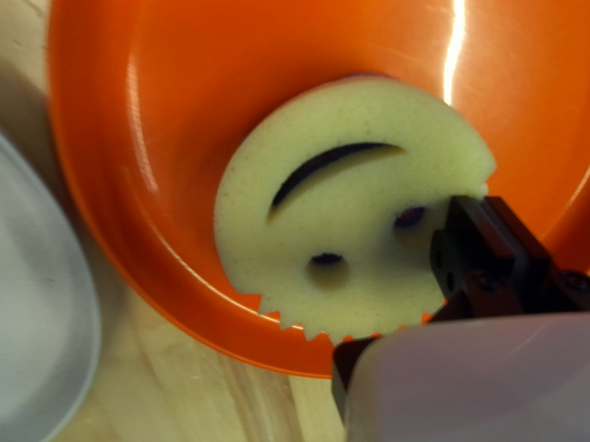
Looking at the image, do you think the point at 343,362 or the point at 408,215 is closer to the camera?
the point at 343,362

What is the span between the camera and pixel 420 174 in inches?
5.80

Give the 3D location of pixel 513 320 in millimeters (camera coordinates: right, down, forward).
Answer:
(39, 18, 78)

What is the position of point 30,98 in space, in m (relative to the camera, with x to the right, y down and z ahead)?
(-0.099, -0.046, 0.165)

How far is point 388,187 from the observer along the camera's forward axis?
150mm

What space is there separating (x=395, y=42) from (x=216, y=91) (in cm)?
7.3

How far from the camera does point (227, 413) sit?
262mm

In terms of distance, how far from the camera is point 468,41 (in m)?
0.176

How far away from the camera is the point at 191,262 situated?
20.4 cm

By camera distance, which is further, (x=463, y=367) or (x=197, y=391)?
(x=197, y=391)

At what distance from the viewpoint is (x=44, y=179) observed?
0.179m

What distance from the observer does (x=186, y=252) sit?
0.201 metres

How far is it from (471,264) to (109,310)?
0.562ft

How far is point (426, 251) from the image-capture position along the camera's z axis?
16.1 centimetres

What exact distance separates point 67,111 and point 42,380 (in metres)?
0.150

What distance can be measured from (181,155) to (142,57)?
3.9 centimetres

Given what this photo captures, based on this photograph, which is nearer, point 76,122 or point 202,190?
point 76,122
